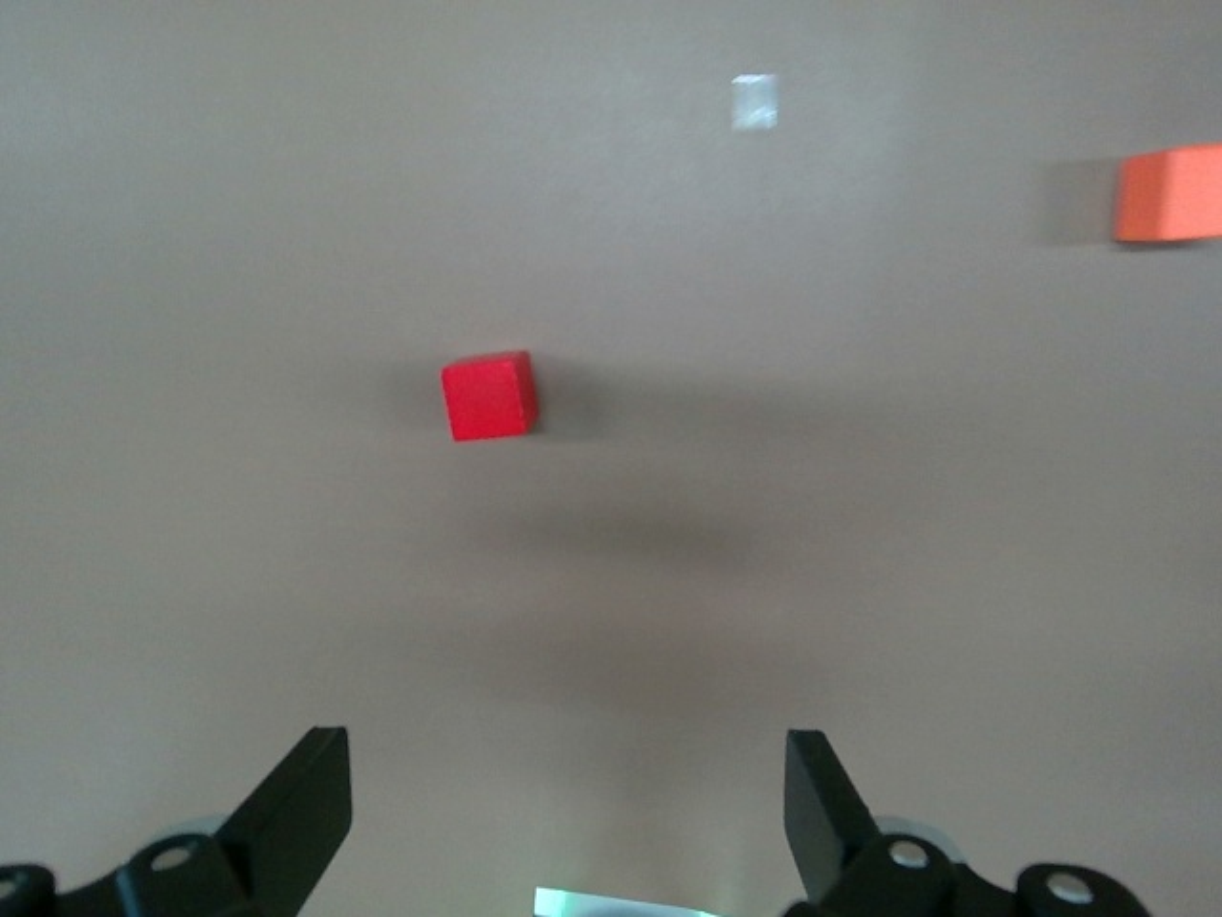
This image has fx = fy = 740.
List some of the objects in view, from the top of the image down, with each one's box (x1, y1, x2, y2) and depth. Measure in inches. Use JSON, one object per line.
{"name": "clear plastic square", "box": [733, 75, 777, 132], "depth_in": 17.9}
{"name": "orange block", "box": [1115, 143, 1222, 243], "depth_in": 16.3}
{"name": "red cube", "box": [441, 352, 538, 441], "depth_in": 18.6}

